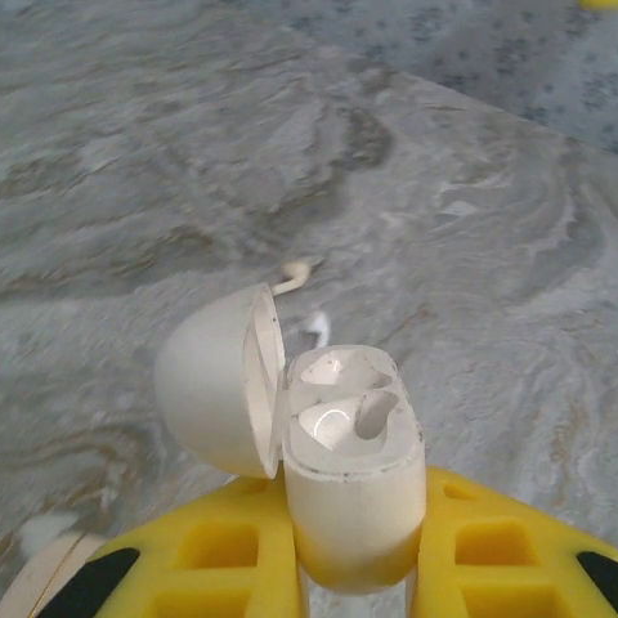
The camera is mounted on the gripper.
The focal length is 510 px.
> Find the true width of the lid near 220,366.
0.7 in
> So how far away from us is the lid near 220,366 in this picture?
2.6 in
